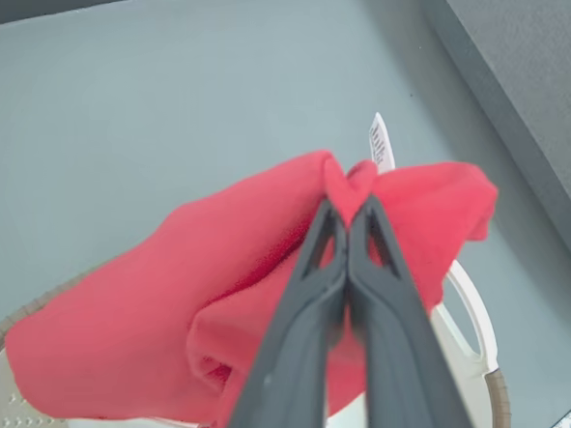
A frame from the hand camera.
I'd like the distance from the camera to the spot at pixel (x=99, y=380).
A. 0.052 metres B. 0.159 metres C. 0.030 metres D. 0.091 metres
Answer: B
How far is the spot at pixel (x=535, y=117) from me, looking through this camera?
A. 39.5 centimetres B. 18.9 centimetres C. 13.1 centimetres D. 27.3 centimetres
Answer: A
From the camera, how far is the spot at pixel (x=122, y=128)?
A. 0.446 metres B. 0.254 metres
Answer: A
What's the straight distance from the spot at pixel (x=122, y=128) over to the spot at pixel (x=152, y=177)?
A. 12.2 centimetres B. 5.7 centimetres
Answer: B
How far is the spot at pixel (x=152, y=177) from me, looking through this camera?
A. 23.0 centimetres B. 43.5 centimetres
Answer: B
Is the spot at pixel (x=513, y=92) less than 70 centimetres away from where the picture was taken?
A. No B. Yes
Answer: B
